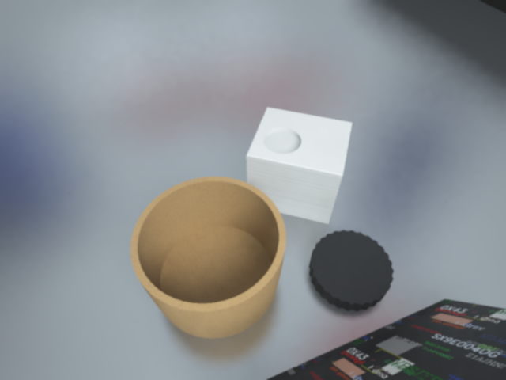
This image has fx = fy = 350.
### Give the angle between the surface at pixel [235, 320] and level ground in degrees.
88°.

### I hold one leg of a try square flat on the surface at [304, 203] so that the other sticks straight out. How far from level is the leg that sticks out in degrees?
0°.

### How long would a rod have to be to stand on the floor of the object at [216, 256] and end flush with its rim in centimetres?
4.9 cm.

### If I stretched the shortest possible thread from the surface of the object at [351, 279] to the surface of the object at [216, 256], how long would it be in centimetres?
2.0 cm.

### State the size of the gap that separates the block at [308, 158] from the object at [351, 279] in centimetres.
1.3 cm.

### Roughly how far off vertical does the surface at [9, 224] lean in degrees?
90°.

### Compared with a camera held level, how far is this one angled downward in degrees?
51°.

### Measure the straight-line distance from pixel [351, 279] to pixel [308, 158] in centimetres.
8.1 cm.

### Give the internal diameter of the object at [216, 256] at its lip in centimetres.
7.8 cm.

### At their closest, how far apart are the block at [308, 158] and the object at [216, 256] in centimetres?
1.9 cm.

